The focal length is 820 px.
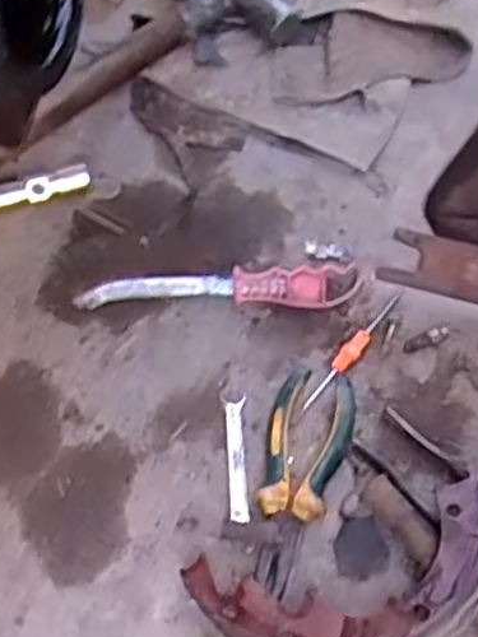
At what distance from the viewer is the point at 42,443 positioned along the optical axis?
567 mm

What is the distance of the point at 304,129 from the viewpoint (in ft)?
2.297

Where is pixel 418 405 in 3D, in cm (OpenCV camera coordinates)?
(12.7, 6.2, 58.8)

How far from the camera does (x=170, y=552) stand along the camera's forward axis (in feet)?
1.754

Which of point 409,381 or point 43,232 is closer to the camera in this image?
point 409,381

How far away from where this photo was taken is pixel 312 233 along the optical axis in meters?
0.659

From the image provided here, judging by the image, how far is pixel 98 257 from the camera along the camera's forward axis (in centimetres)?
61.4

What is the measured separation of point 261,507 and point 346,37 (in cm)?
42.1

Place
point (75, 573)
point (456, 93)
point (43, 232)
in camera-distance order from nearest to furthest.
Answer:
1. point (75, 573)
2. point (43, 232)
3. point (456, 93)

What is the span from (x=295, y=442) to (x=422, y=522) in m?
0.103

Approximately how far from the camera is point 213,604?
498mm

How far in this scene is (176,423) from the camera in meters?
0.584

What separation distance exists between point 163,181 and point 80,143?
0.266 feet

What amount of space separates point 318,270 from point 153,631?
28.5 centimetres

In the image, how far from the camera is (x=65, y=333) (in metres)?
0.613

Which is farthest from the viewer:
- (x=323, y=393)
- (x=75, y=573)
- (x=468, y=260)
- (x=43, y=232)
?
(x=43, y=232)

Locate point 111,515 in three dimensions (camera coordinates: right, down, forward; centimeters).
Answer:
(-8.6, 13.3, 54.6)

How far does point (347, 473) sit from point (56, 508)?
0.199m

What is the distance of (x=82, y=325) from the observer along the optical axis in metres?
0.616

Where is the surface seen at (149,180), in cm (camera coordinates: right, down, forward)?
(-7.5, -11.6, 68.2)

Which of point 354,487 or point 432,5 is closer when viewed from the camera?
point 354,487

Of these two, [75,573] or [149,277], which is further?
[149,277]

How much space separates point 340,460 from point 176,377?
0.447 feet
